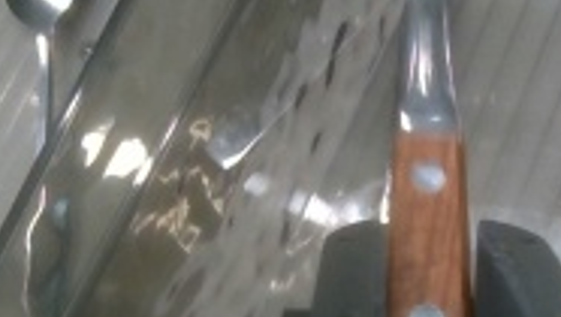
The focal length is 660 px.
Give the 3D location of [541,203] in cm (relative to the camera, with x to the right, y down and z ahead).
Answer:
(7.5, 1.3, 17.9)

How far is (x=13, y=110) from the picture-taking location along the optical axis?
0.257 m

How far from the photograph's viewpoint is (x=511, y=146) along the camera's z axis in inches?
7.46

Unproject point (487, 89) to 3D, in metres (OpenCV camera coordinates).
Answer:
(0.064, -0.021, 0.200)

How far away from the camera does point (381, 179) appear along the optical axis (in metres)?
0.198

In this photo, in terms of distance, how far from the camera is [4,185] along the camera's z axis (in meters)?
0.244

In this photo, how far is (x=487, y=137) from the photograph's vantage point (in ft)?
0.633

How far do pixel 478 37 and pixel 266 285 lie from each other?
10.2cm

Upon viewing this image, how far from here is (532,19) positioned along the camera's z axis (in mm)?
204

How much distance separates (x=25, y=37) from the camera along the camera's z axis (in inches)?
10.63

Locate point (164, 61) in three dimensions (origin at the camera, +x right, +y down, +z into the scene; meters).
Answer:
(-0.027, -0.022, 0.164)

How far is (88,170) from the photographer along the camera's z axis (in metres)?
0.150

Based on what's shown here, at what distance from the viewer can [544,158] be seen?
0.605 ft
